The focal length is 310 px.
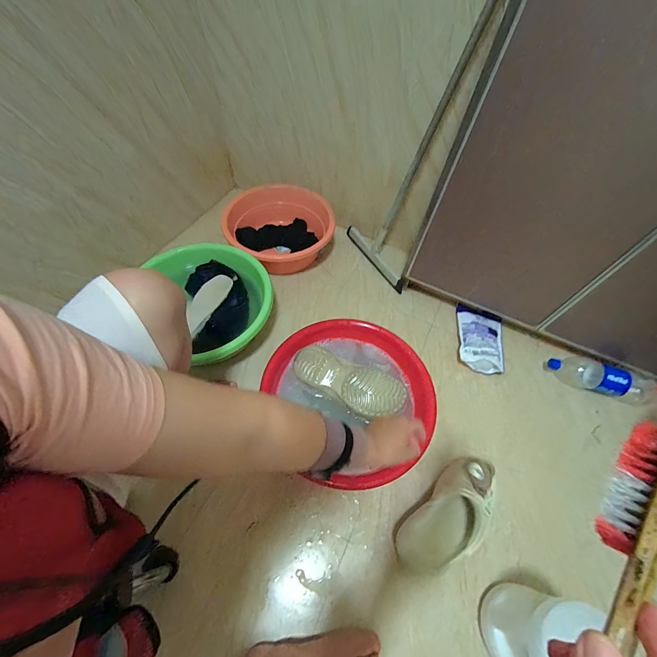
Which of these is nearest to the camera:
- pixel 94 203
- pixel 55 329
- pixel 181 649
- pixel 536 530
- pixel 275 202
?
pixel 55 329

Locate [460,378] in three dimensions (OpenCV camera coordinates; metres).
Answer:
(0.351, 0.133, 0.823)

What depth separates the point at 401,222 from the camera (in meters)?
1.012

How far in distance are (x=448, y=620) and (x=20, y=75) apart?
1258mm

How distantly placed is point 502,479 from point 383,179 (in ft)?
2.919

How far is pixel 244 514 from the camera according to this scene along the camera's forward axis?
2.103ft

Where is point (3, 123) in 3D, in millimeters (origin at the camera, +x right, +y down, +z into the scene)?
(-596, -377, 567)

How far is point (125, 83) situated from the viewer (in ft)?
2.488

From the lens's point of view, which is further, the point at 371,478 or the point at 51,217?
the point at 51,217

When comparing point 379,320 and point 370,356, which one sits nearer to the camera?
point 370,356

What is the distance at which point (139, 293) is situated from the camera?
0.415 meters

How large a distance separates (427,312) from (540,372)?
34.1 cm

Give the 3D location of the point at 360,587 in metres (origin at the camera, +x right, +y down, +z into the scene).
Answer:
(0.061, 0.491, 0.585)

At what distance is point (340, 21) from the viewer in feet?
2.202

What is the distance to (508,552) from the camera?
0.627 meters

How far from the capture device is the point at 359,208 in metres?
1.086

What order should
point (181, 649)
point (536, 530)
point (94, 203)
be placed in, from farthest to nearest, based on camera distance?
point (94, 203) → point (536, 530) → point (181, 649)

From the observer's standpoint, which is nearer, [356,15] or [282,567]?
[282,567]

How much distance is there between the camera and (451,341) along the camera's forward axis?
0.892 metres

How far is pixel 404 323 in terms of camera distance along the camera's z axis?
2.990 feet

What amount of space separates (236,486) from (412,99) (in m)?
0.988

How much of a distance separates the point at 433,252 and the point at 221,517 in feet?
2.633

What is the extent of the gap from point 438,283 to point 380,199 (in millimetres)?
353
